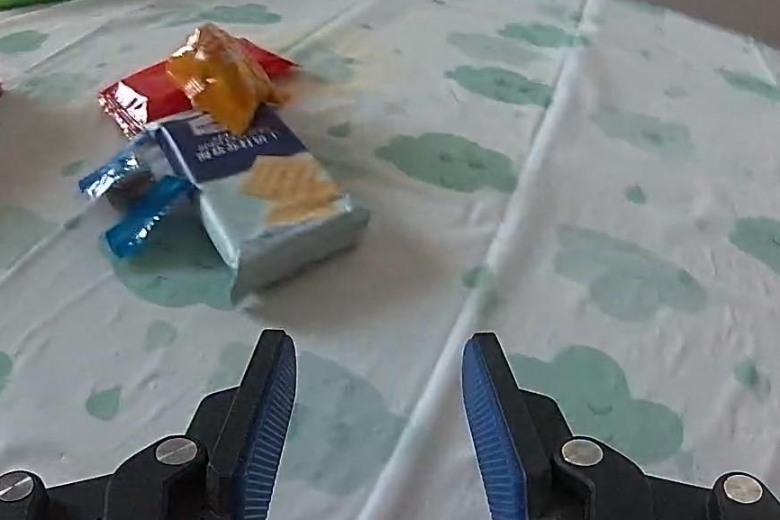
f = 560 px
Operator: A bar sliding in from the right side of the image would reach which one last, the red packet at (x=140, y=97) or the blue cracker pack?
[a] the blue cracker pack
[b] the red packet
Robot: b
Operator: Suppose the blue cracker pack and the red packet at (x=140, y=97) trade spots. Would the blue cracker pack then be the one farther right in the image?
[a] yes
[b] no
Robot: b
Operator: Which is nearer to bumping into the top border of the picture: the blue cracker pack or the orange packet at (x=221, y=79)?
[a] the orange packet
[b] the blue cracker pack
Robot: a
